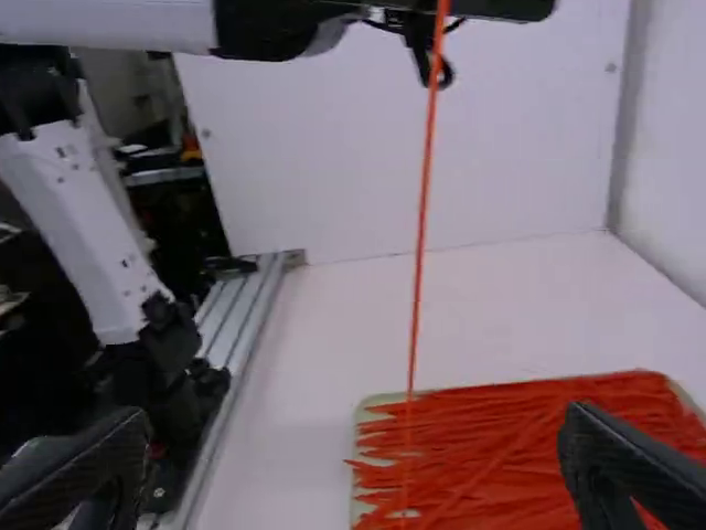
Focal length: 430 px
Query: Find the distance between the point at (196, 345) and the camera. Give it in centimeters.
Result: It's roughly 46.1 cm from the lens.
Query: Depth reading at the point at (31, 115)? Give it in centimeters.
Result: 33.2 cm.
Query: Is it the point at (328, 501) or the point at (94, 478) that's closer to the camera?
Result: That's the point at (94, 478).
